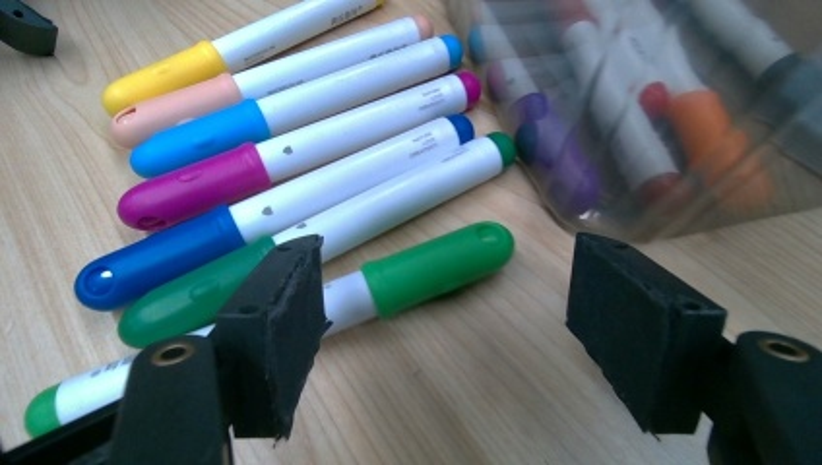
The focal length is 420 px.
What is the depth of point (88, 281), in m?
0.118
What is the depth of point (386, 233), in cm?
14.4
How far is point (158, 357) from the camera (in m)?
0.062
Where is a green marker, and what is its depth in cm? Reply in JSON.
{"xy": [406, 278], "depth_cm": 12.0}
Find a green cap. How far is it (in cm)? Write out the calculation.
Location: (442, 264)
Edge pixels: (371, 291), (513, 238)
Size in the image = sqrt((513 - 371)^2 + (291 - 238)^2) = 152 px
True size: about 4.5 cm
Depth = focal length * true size / size in the image = 420 * 4.5 / 152 = 12.4 cm
